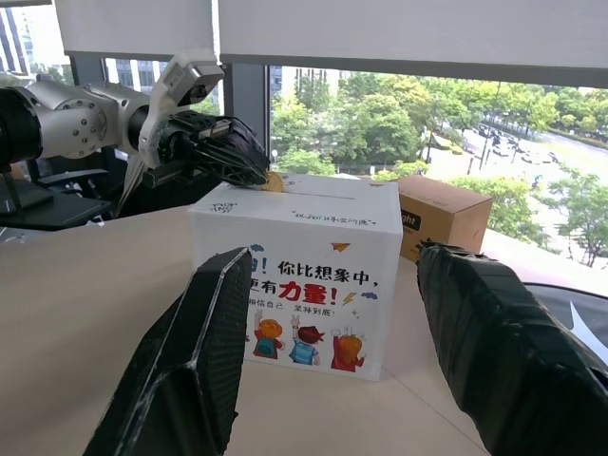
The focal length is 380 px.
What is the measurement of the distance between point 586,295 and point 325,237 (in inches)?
12.98

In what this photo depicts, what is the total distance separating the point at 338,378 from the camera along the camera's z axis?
33.1 centimetres

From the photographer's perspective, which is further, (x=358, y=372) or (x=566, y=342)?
(x=358, y=372)

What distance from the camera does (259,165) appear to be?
325mm

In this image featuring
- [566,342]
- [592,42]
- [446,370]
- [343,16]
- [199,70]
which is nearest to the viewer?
[566,342]

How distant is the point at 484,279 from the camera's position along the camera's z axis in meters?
0.072

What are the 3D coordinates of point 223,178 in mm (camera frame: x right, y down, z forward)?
(-65, -44, 328)

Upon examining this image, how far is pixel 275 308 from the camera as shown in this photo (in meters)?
0.307

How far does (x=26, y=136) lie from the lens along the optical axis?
0.294 meters

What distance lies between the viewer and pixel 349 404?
309mm

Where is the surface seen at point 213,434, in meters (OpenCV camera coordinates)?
(-0.015, 0.037, 0.067)

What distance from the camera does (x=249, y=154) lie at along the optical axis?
1.074 feet

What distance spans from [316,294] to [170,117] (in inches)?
7.76

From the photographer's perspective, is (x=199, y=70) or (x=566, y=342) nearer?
(x=566, y=342)

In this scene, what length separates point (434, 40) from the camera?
524mm

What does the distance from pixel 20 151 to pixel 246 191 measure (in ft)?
0.595

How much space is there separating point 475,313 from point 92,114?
1.165ft

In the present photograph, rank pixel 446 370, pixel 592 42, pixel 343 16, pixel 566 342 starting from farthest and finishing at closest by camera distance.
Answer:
pixel 343 16 → pixel 592 42 → pixel 446 370 → pixel 566 342

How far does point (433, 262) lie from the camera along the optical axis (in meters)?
0.091

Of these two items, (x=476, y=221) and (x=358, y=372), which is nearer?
(x=358, y=372)

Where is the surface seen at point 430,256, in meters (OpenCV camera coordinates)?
(0.033, 0.007, 0.093)

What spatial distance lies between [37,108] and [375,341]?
333 mm

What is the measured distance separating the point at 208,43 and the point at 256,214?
28.13 inches
